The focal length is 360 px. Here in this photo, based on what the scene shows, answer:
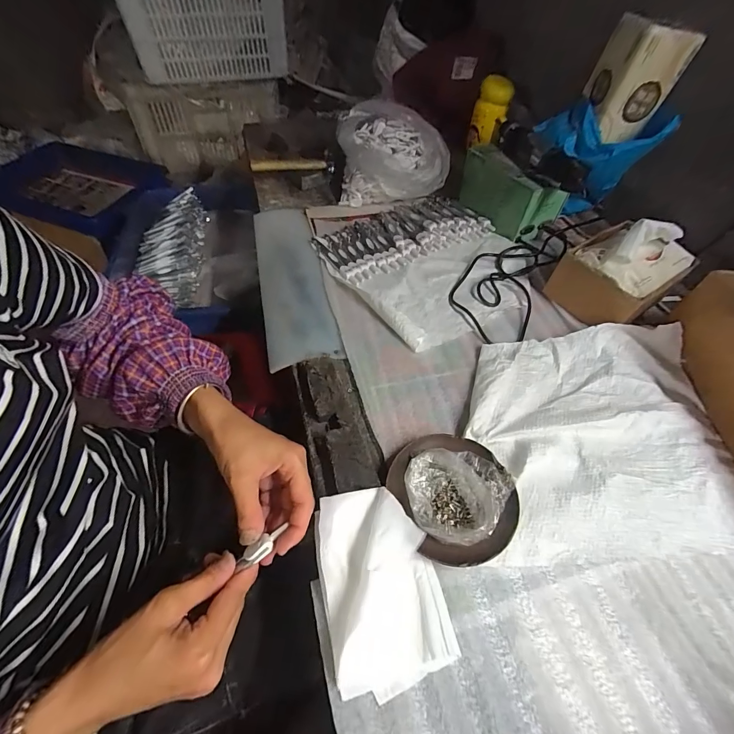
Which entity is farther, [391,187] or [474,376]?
[391,187]

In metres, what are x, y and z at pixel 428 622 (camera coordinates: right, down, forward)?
(0.046, 0.194, 0.277)

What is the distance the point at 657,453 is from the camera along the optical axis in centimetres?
37.4

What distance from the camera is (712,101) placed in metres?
0.541

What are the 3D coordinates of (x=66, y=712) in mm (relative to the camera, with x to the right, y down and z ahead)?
(-179, 206, 217)

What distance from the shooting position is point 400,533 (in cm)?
30.4

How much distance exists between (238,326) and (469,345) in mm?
391

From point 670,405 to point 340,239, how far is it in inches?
19.20

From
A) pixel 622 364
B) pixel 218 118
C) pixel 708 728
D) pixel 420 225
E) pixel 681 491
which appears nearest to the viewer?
pixel 708 728

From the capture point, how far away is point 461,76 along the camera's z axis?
32.77 inches

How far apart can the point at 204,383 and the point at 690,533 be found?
463mm

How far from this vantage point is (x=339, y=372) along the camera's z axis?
1.415 feet

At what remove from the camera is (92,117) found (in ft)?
5.096

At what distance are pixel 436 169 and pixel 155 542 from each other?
0.673m

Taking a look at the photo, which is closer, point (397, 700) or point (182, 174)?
point (397, 700)

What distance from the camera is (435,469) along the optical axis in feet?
1.112

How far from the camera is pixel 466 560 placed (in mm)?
300

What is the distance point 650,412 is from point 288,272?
1.559ft

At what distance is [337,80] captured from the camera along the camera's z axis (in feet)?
4.201

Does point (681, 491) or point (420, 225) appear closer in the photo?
point (681, 491)

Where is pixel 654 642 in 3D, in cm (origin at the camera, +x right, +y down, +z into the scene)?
(22.4, 21.5, 28.4)

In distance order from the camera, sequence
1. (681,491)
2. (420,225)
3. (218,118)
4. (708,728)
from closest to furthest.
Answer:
(708,728) < (681,491) < (420,225) < (218,118)

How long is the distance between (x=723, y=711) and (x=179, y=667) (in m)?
0.377
